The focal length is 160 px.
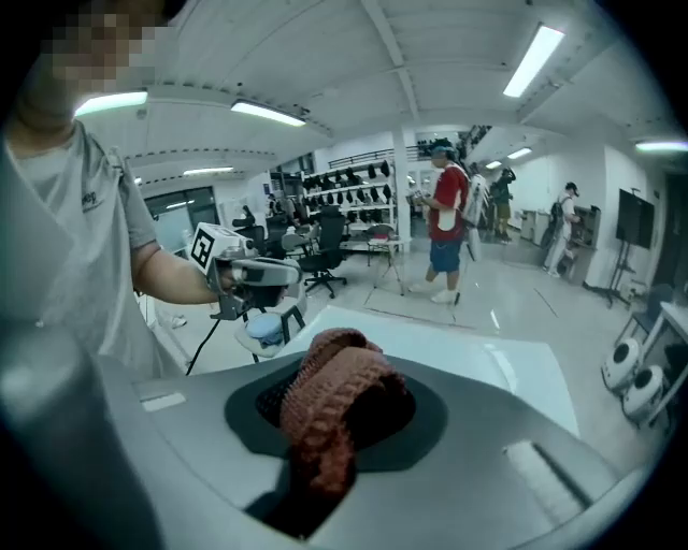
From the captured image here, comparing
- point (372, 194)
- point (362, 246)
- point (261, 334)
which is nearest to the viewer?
point (261, 334)

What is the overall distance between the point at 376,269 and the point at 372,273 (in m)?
0.186

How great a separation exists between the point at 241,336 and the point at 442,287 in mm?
2373

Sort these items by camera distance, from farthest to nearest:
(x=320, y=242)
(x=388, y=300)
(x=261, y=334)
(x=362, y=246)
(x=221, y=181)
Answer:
(x=221, y=181) > (x=362, y=246) > (x=320, y=242) > (x=388, y=300) > (x=261, y=334)

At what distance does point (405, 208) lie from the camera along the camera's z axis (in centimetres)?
328.1

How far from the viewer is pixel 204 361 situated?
1264 mm

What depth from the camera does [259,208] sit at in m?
5.834

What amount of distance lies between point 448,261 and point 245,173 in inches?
259.18

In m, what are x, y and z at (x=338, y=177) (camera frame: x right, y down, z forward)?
(-0.102, -1.929, 3.057)

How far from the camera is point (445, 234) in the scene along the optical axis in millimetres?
1366

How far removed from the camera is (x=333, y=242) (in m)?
2.150

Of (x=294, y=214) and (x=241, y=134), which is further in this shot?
(x=294, y=214)

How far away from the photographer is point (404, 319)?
5.275ft

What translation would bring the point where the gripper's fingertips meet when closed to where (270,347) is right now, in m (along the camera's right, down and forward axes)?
(-0.411, 0.385, 0.731)

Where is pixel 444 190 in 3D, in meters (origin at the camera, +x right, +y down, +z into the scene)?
(0.885, -0.707, 1.194)

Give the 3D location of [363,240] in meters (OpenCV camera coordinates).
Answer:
(0.500, -0.758, 3.828)

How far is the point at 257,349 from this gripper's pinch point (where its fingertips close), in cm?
94.4

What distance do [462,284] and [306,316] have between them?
221.0 centimetres

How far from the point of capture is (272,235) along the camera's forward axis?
271.4cm

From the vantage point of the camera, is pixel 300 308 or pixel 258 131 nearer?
pixel 300 308

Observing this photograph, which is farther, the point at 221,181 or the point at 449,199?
the point at 221,181

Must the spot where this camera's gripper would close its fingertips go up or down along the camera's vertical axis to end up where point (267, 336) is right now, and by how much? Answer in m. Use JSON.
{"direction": "down", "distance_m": 0.330}

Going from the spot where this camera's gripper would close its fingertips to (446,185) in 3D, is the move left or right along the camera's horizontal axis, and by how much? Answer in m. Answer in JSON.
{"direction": "right", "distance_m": 0.905}

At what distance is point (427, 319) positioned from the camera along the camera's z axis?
5.096 feet

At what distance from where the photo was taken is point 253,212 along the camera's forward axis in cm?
559.2

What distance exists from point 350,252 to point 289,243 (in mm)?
1698

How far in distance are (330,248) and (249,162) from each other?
14.171ft
